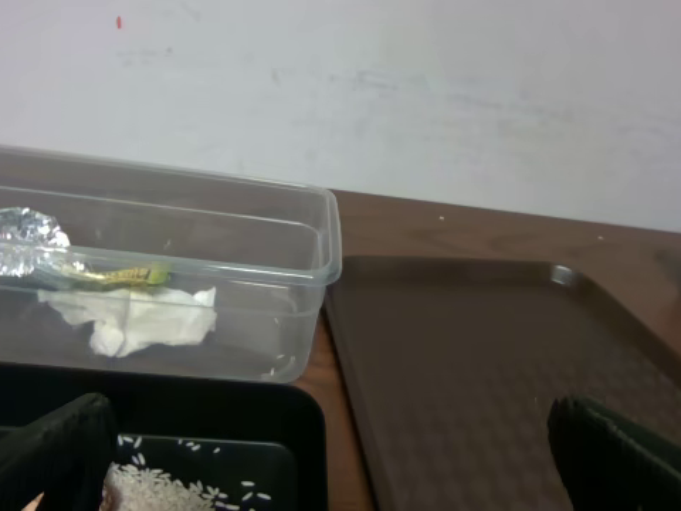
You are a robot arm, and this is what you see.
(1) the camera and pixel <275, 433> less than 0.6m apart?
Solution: Yes.
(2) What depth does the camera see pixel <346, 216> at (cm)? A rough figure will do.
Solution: I'd say 56cm.
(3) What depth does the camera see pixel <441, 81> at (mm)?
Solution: About 555mm.
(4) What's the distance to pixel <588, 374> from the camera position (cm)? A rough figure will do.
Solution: Looks like 38cm.
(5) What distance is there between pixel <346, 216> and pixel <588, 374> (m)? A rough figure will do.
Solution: ~0.30m
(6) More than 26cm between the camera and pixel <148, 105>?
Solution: Yes.
